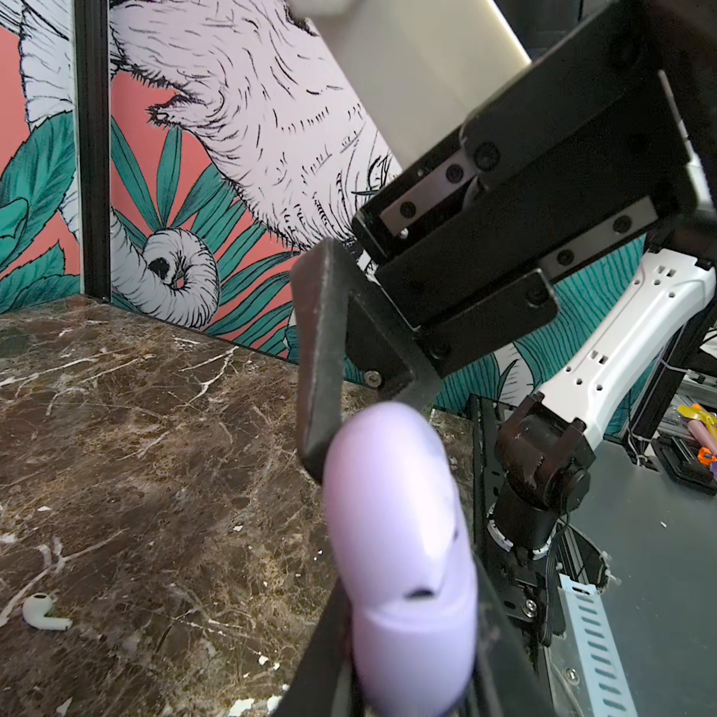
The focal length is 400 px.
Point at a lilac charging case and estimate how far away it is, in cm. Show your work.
Location: (401, 559)
Edge pixels: (339, 574), (469, 546)
Size in pixels = √((469 − 339)² + (574 − 546)²) = 133 px
Actual size ≈ 2.2 cm
Distance = focal length × actual size ÷ size in pixels = 400 × 2.2 ÷ 133 = 6.6 cm
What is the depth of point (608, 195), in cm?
12.6
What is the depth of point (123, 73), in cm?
65.4
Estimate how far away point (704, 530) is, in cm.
55.8
